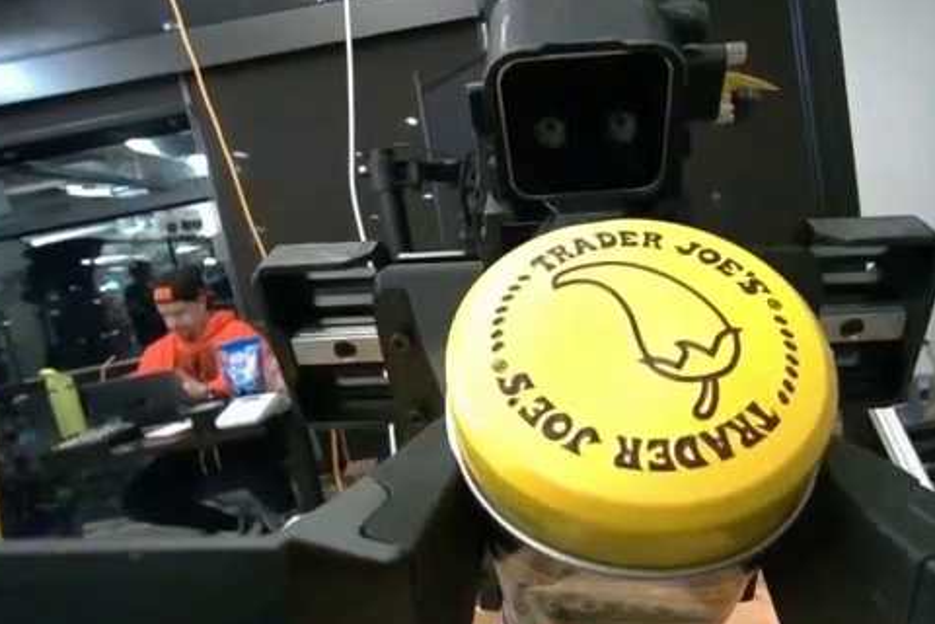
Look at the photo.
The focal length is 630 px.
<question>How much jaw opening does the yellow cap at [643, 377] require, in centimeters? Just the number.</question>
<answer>4.3</answer>
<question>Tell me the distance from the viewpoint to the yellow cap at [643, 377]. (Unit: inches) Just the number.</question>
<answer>2.8</answer>
